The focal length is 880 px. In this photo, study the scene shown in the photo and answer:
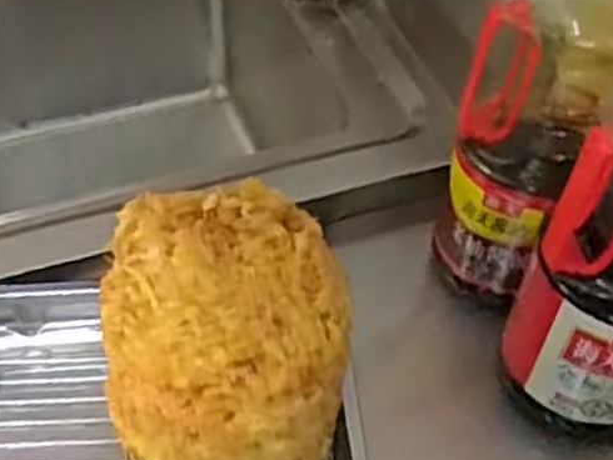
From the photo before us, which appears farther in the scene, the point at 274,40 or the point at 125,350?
the point at 274,40

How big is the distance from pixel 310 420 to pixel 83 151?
2.794 ft

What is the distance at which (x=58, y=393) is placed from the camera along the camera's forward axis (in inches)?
24.46

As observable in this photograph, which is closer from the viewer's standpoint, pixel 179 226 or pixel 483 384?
pixel 179 226

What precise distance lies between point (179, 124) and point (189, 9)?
166 mm

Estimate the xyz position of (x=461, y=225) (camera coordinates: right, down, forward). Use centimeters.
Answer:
(11.0, -0.1, 65.0)

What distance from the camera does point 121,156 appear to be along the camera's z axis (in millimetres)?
1302

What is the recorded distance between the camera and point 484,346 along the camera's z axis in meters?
0.697

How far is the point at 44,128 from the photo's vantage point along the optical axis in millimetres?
1259

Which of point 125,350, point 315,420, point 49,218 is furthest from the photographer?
point 49,218

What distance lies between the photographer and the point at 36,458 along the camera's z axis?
574 mm

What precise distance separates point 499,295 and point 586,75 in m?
0.177

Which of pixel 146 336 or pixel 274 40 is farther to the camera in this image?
pixel 274 40

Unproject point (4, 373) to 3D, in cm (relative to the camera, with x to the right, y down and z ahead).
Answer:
(-22.4, 10.6, 62.8)

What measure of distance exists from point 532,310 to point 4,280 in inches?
15.30

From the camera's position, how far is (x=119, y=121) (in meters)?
1.270

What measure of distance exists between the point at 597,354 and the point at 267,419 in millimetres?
208

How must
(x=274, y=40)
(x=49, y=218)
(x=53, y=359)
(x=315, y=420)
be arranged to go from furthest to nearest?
(x=274, y=40), (x=49, y=218), (x=53, y=359), (x=315, y=420)

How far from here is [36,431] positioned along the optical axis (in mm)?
595

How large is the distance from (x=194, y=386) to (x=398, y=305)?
0.475 metres

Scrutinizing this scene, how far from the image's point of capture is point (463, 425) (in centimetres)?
73.7

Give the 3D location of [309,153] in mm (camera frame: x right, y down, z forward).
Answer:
(1, -66, 795)

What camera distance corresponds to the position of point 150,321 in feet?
1.614
